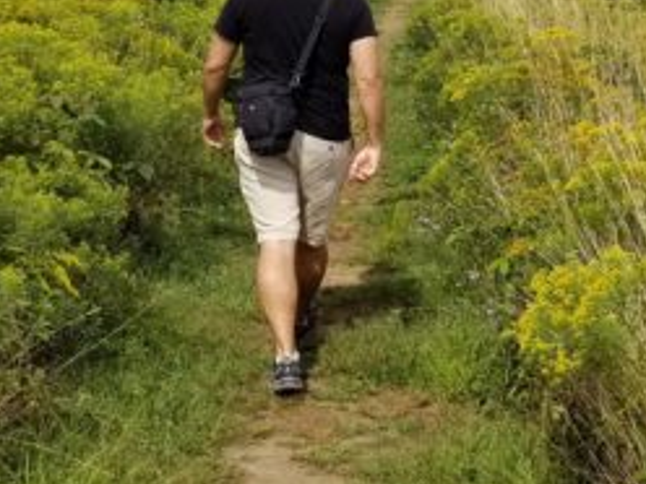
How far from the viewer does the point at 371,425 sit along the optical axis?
5.43 meters

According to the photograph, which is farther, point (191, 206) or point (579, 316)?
point (191, 206)

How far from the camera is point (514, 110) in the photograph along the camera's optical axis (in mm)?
7559

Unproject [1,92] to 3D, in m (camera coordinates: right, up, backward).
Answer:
(-1.58, 0.74, -6.59)

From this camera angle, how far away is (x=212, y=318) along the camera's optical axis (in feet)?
21.5

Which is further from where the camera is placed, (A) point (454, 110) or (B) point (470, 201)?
(A) point (454, 110)

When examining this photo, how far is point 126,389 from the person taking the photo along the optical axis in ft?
17.9

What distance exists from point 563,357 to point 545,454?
786 millimetres

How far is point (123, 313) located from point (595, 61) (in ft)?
9.28

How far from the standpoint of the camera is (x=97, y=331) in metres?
5.85

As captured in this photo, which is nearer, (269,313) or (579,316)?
(579,316)

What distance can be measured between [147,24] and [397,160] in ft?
7.14

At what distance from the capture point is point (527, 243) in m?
5.38

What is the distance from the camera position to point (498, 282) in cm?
603

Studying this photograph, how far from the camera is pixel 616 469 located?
4.39 meters

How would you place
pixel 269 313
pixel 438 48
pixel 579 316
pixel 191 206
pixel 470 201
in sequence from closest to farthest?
1. pixel 579 316
2. pixel 269 313
3. pixel 470 201
4. pixel 191 206
5. pixel 438 48

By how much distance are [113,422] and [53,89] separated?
265 centimetres

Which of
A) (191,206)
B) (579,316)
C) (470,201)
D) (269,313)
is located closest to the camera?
(579,316)

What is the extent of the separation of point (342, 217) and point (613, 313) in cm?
445

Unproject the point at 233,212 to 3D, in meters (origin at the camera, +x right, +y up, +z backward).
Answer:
(-0.56, 0.19, -8.47)

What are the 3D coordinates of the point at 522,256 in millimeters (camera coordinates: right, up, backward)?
(846, -57, -5728)

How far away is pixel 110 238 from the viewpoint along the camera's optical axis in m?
7.09

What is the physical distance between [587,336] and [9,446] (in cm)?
200
